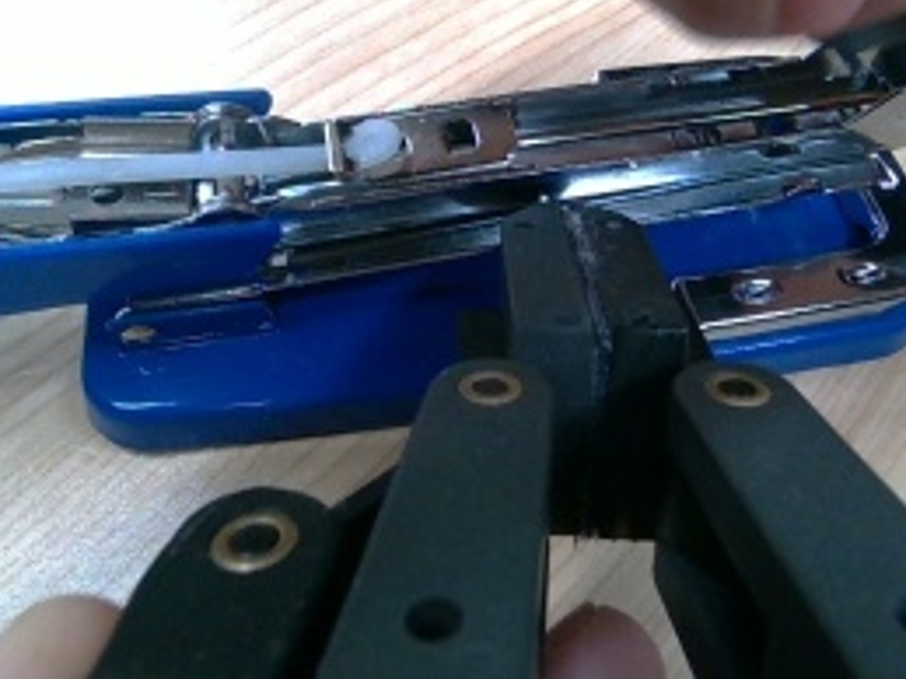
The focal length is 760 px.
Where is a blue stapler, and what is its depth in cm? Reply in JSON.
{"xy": [271, 246], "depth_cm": 9.6}
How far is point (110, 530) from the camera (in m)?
0.103
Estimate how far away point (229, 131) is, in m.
0.102
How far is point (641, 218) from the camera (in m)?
0.114
